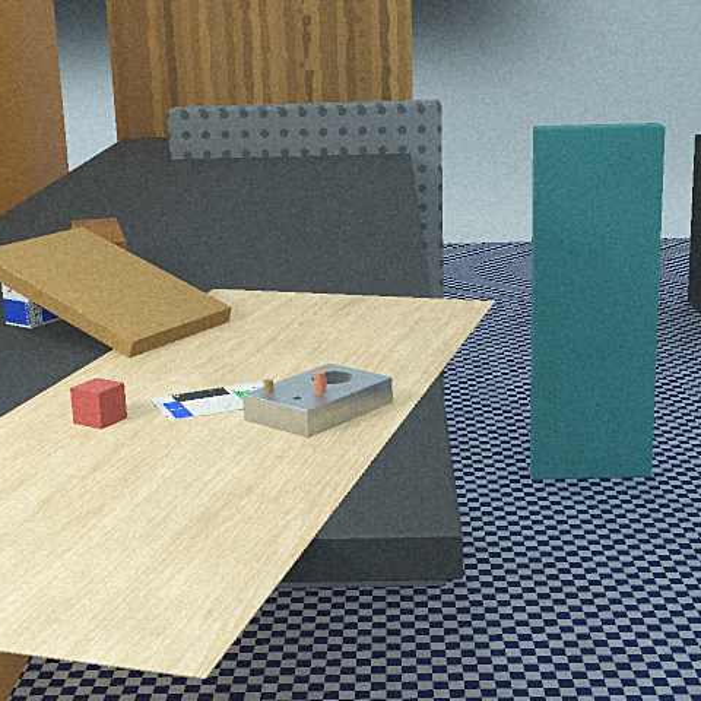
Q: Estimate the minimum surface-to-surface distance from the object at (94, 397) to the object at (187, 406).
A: 25 millimeters
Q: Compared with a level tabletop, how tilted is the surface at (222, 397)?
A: 0 degrees
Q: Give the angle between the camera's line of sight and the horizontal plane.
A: 16 degrees
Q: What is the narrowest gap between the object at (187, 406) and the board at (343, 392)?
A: 5 millimeters
